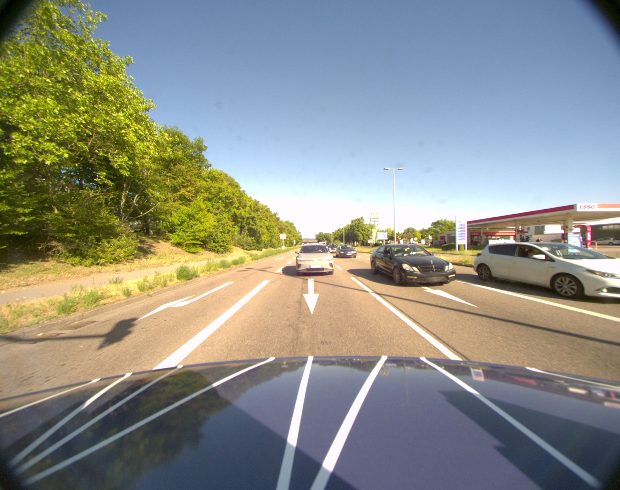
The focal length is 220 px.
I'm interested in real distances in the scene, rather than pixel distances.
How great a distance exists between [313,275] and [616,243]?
62.3 m

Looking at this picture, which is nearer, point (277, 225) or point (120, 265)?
point (120, 265)

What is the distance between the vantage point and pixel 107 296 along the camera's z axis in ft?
20.0

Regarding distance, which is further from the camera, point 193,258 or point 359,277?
point 193,258

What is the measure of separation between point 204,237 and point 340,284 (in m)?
18.5

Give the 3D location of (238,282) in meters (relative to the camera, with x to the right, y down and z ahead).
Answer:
(-3.40, 1.66, 10.24)

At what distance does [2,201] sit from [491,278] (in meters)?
17.2

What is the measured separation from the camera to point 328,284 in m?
9.16

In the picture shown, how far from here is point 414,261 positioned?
8305mm

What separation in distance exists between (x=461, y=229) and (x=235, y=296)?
43.4 metres

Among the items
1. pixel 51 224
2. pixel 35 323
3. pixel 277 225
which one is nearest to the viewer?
pixel 35 323

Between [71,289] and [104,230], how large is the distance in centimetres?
544

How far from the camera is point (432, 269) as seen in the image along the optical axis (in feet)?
25.3

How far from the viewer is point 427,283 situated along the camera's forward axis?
8.43 metres

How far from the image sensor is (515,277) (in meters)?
6.90

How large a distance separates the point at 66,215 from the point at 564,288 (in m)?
21.1

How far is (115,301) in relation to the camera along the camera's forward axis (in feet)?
21.0

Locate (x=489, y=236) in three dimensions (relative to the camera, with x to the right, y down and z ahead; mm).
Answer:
(47390, -2857, 57843)

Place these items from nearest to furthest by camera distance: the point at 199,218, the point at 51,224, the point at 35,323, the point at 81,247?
1. the point at 35,323
2. the point at 51,224
3. the point at 81,247
4. the point at 199,218

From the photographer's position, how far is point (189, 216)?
2119 cm

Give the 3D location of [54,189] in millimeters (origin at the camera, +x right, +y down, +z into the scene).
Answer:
(-11296, -2561, 9574)

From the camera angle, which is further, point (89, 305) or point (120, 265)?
point (120, 265)

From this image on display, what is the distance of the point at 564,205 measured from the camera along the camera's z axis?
29.9m
